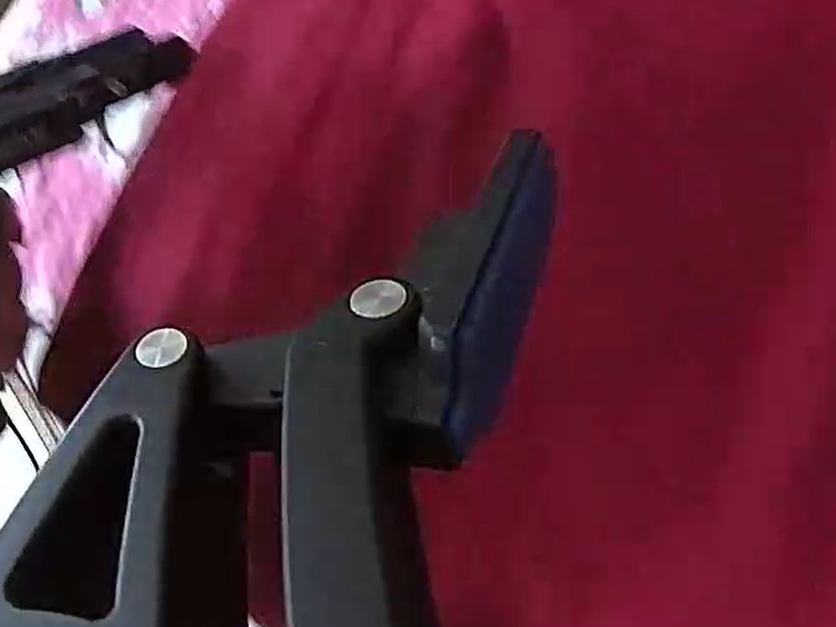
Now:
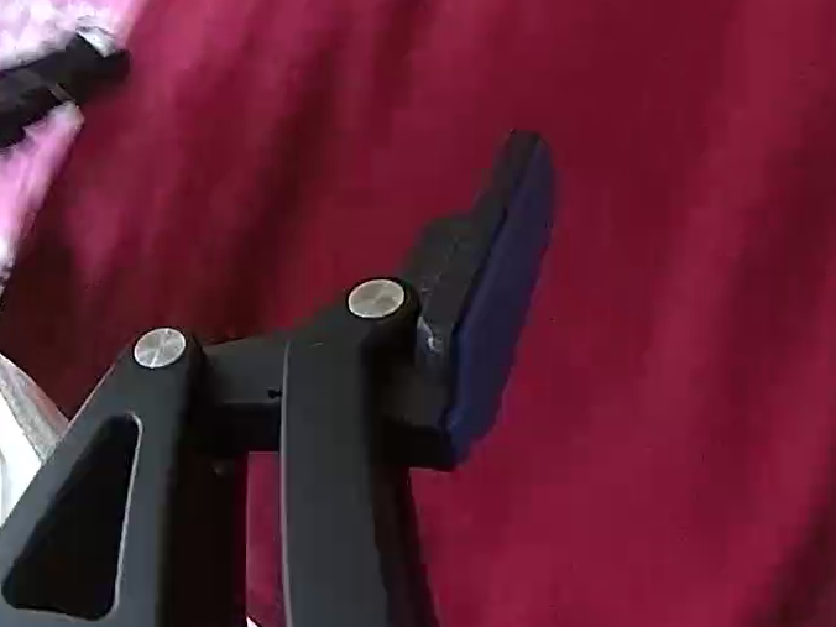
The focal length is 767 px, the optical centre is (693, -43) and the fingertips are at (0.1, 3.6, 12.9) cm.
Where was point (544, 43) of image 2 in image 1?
[617, 144]
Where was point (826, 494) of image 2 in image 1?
out of view
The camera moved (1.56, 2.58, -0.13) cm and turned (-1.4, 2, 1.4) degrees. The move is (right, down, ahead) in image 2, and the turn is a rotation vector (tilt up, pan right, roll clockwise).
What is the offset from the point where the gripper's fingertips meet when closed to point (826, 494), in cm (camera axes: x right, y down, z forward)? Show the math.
In image 1: out of view, so can't triangulate
Depth by eye ≈ 12.4 cm
Right of the camera ≈ 2.7 cm
Down from the camera ≈ 10.7 cm
From the fingertips = (right, down, depth) - fingertips = (2.7, 10.7, 12.4) - (0.1, 3.6, 12.9) = (2.6, 7.1, -0.5) cm
Would the fingertips close on that exact spot? no
